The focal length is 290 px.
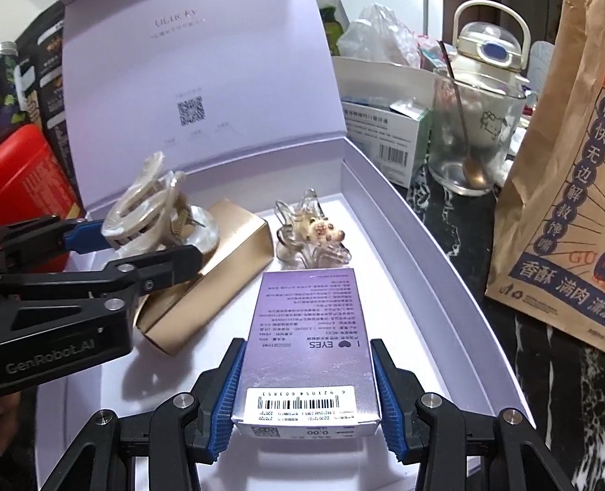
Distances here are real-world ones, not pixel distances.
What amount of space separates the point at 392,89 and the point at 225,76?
0.463 ft

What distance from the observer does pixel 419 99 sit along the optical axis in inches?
8.40

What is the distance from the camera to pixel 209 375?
88 mm

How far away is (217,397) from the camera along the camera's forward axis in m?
0.076

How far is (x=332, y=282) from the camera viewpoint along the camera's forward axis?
0.461 feet

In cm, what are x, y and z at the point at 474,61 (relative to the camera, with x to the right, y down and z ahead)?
(18.2, -20.5, 21.9)

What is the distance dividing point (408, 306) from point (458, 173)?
6.02 inches

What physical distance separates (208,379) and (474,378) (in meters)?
0.113

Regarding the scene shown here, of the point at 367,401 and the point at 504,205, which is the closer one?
the point at 367,401

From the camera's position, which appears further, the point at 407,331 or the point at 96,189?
the point at 96,189

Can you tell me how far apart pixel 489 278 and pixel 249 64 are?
0.226 metres

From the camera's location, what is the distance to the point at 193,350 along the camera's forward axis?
15.8 centimetres

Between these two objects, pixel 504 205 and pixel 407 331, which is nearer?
pixel 407 331

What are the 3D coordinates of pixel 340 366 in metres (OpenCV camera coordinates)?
(0.014, 0.044, 0.096)

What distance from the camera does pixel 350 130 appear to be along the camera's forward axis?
24.8 cm

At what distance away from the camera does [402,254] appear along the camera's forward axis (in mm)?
161

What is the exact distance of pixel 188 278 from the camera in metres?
0.136

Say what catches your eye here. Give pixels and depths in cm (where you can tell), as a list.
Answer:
- small purple carton (308, 347): 10.6 cm
- gold carton (206, 277): 15.3 cm
- spoon (474, 172): 22.4 cm
- small animal charm (311, 233): 17.4 cm
- open lavender gift box (430, 277): 13.5 cm
- brown paper bag (592, 161)
